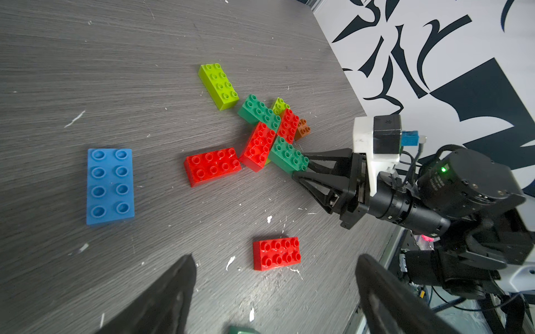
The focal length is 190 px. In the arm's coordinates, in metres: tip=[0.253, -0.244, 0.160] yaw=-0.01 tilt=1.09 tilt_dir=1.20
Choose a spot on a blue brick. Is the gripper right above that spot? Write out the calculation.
Blue brick: pixel (109, 185)
Spot straight below the gripper: (195, 269)
Error right in the picture ≈ -0.093 m
Error up in the picture ≈ 0.061 m
Picture right, in the arm's axes = (cos(yaw), sin(yaw)) = (cos(-0.01), sin(-0.01)) = (1.000, -0.010)
Picture up, in the arm's axes = (-sin(yaw), cos(yaw)) = (0.010, 1.000)
Move = error right * picture right + error up * picture up = -0.093 * (1.000, -0.010) + 0.061 * (0.010, 1.000) = (-0.092, 0.062) m
Target = tip + move = (0.253, -0.244) + (-0.092, 0.062) = (0.161, -0.182) m
Length of the move = sqrt((-0.092)^2 + 0.062^2) = 0.111 m
Lined up (within 0.02 m)? 0.111 >= 0.02, so no
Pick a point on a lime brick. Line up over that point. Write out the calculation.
Lime brick: pixel (219, 85)
Spot straight below the gripper: (195, 269)
Error right in the picture ≈ -0.017 m (measured in the arm's xy plane; from this camera angle, the point appears right of the landing spot)
Error up in the picture ≈ 0.229 m
Picture right, in the arm's axes = (cos(yaw), sin(yaw)) = (cos(-0.01), sin(-0.01)) = (1.000, -0.010)
Picture up, in the arm's axes = (-sin(yaw), cos(yaw)) = (0.010, 1.000)
Move = error right * picture right + error up * picture up = -0.017 * (1.000, -0.010) + 0.229 * (0.010, 1.000) = (-0.015, 0.229) m
Target = tip + move = (0.253, -0.244) + (-0.015, 0.229) = (0.238, -0.015) m
Length of the move = sqrt((-0.015)^2 + 0.229^2) = 0.229 m
Lined up before the move (within 0.02 m)? 0.229 >= 0.02, so no
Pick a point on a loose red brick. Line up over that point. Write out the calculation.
Loose red brick: pixel (277, 253)
Spot straight below the gripper: (195, 269)
Error right in the picture ≈ 0.096 m
Error up in the picture ≈ 0.018 m
Picture right, in the arm's axes = (cos(yaw), sin(yaw)) = (cos(-0.01), sin(-0.01)) = (1.000, -0.010)
Picture up, in the arm's axes = (-sin(yaw), cos(yaw)) = (0.010, 1.000)
Move = error right * picture right + error up * picture up = 0.096 * (1.000, -0.010) + 0.018 * (0.010, 1.000) = (0.096, 0.017) m
Target = tip + move = (0.253, -0.244) + (0.096, 0.017) = (0.349, -0.227) m
Length of the move = sqrt(0.096^2 + 0.017^2) = 0.097 m
Lined up before the move (within 0.02 m)? 0.097 >= 0.02, so no
